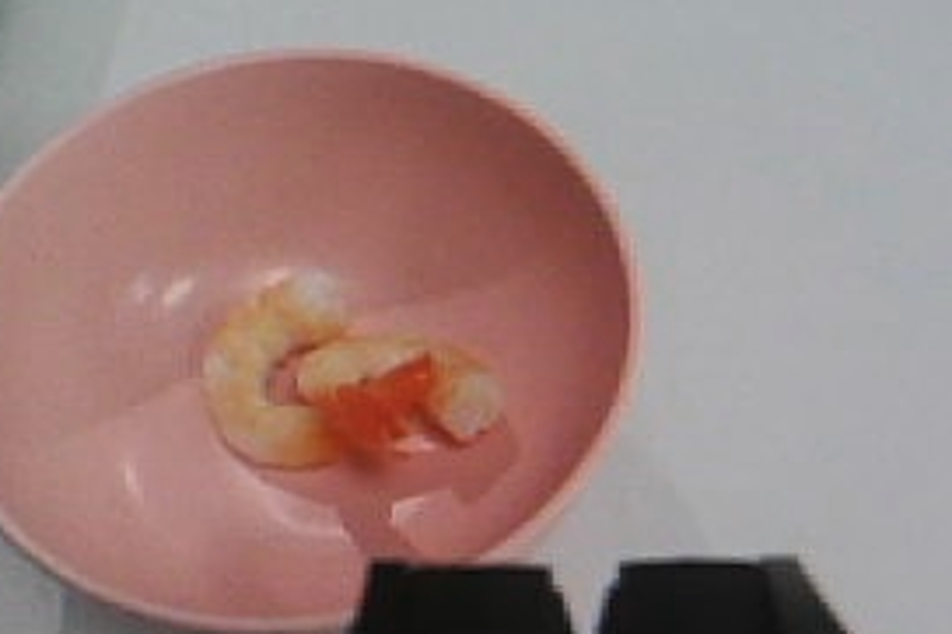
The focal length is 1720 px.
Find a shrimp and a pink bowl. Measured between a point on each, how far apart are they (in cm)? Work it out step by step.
Shrimp: at (295, 317), depth: about 37.5 cm
Pink bowl: at (390, 176), depth: about 38.1 cm
Gap in the image plane: about 3.7 cm
Depth gap = 38.1 - 37.5 = 0.6 cm
Straight-line distance = sqrt(gap in the image plane^2 + depth gap^2) = sqrt(3.7^2 + 0.6^2) = 3.7 cm
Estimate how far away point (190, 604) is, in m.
0.341
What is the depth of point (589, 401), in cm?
33.8
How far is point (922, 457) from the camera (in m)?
0.383
